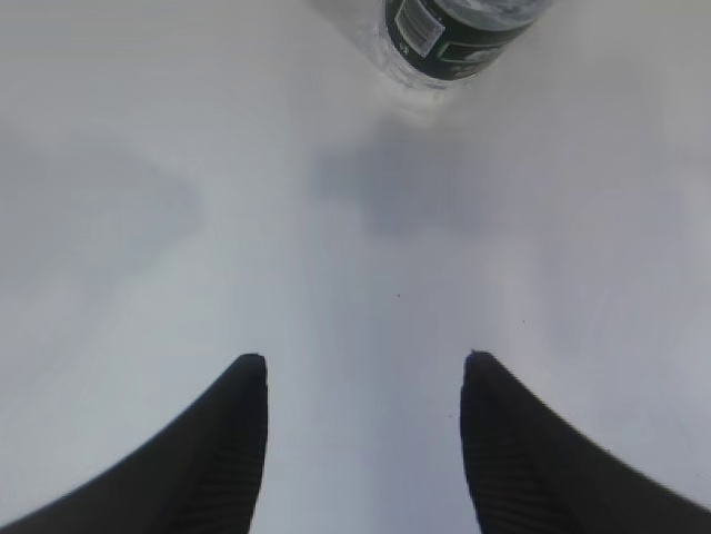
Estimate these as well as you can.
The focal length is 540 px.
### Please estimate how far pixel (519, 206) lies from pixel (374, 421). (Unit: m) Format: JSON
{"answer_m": 0.133}

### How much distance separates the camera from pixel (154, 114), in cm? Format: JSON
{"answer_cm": 26.2}

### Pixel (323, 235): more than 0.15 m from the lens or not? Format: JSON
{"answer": true}

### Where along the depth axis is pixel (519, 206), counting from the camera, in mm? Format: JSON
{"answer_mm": 287}

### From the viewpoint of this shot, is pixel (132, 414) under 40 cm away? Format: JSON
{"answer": true}

